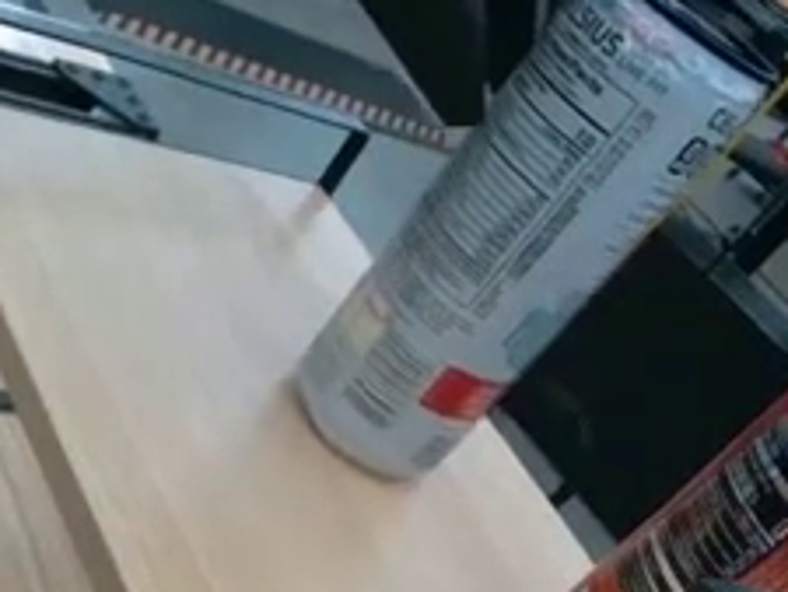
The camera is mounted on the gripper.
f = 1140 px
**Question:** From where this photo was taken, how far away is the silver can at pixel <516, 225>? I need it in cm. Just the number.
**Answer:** 30.0

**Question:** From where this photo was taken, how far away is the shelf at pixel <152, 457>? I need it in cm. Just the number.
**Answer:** 31.2

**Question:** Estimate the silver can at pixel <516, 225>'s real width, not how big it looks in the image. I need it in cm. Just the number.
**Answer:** 5.3

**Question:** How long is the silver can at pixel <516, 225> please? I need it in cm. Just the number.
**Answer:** 15.2

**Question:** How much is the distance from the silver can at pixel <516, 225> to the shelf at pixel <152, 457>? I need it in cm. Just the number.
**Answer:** 11.6

